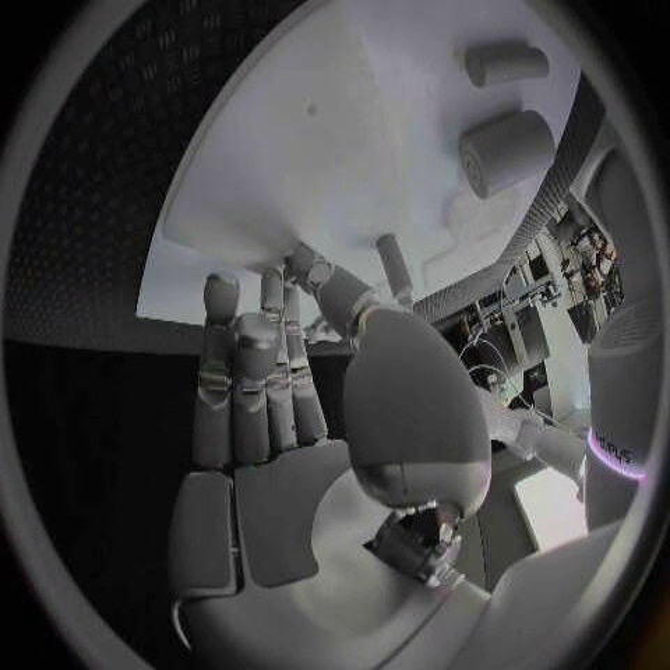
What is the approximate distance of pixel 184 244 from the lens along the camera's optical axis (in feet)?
0.279

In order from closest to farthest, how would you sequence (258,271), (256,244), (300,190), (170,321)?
(300,190)
(256,244)
(258,271)
(170,321)

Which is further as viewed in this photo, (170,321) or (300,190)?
(170,321)

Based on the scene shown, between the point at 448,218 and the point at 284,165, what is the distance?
15.0 cm

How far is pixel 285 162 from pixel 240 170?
0.82 inches

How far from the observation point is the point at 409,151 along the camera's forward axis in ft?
0.265

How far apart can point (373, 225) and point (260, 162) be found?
0.087 m

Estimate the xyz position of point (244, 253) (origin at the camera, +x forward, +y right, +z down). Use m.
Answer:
(0.110, -0.055, -0.042)

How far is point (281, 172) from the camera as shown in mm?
74

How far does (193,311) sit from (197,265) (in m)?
0.068

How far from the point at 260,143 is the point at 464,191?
150 mm

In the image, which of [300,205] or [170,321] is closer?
[300,205]

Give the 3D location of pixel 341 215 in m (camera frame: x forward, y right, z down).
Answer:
(0.110, 0.007, -0.060)

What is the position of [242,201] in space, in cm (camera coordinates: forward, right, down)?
(8.0, -4.4, -5.4)

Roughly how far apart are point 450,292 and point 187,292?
48.8 centimetres

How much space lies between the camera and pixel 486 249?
212 millimetres

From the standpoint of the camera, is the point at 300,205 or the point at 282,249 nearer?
the point at 300,205

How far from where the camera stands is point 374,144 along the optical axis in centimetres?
7.4

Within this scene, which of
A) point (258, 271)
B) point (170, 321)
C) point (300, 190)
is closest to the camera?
point (300, 190)

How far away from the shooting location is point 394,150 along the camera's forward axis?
78 mm

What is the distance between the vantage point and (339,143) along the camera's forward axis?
7.0 centimetres

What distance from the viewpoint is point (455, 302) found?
1.704 ft

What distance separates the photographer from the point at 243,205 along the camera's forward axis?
0.082m
